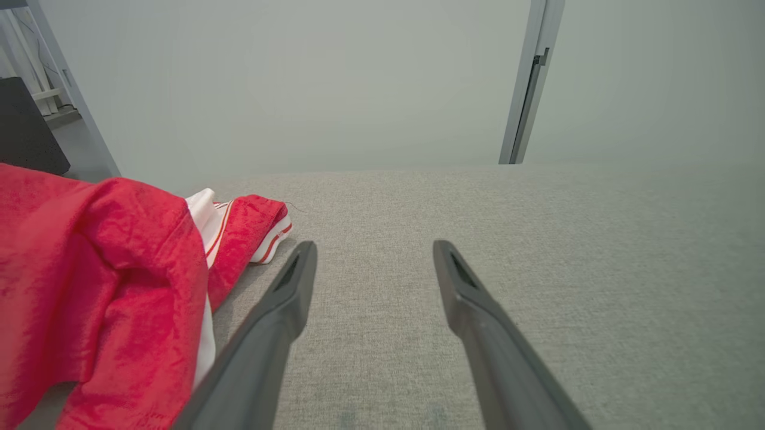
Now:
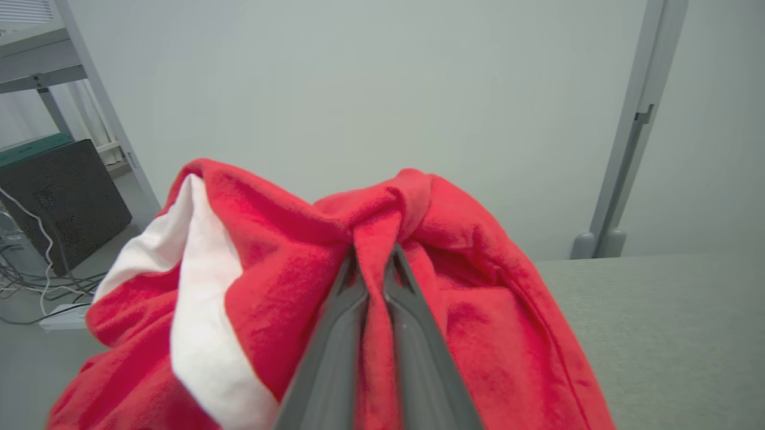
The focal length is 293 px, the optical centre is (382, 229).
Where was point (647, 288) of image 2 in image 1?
[506, 173]
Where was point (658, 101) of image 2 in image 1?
[552, 46]
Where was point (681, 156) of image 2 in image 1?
[576, 100]
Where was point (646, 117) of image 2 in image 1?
[543, 60]
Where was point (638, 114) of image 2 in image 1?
[537, 57]
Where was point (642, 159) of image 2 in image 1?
[544, 101]
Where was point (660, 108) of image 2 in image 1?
[555, 52]
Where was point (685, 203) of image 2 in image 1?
[581, 144]
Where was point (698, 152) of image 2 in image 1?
[591, 97]
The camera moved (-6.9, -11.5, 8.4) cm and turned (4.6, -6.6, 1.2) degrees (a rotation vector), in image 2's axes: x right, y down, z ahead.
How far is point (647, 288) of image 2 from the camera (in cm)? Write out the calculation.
Match in image 1: (506, 173)
Lens distortion: too large to triangulate
Estimated depth ≈ 30.5 cm
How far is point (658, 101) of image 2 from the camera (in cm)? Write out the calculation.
Match in image 1: (552, 46)
Lens distortion: too large to triangulate
Estimated depth ≈ 50.7 cm
